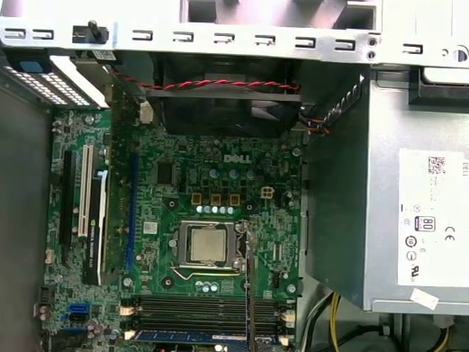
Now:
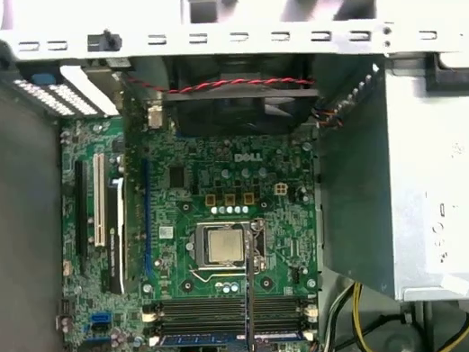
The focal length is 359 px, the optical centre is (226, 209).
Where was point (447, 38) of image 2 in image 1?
[432, 53]
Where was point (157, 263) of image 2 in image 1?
[138, 257]
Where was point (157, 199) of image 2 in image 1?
[144, 194]
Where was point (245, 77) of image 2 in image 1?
[229, 78]
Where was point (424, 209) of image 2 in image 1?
[399, 221]
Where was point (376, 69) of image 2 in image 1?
[362, 79]
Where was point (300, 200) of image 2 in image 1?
[285, 204]
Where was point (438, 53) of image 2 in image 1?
[423, 67]
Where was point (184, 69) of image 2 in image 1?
[169, 66]
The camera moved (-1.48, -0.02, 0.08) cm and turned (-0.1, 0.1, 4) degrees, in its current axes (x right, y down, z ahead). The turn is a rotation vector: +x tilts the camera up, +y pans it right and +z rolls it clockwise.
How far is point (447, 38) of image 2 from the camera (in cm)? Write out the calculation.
Match in image 1: (432, 53)
Lens distortion: small
With the camera's turn undone = (432, 53) rotated by (0.1, -0.1, -4) degrees = (420, 38)
Parallax in x = 420 − 447 = -27 px
Pixels from centre = 420 − 226 = 194 px
Depth = (focal length × move right − pixels from centre × move ahead) / parallax = (359 × (-1.48) − 194 × 0.08) / (-27) = (-531.32 − 15.52) / (-27) = -546.84 / (-27) = 20.3 cm
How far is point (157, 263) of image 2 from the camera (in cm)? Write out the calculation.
Match in image 1: (138, 257)
Lens distortion: small
With the camera's turn undone = (138, 257) rotated by (0.1, -0.1, -4) degrees = (141, 262)
Parallax in x = 141 − 157 = -16 px
Pixels from centre = 141 − 226 = -85 px
Depth = (focal length × move right − pixels from centre × move ahead) / parallax = (359 × (-1.48) − (-85) × 0.08) / (-16) = (-531.32 − (-6.8)) / (-16) = -524.52 / (-16) = 32.8 cm
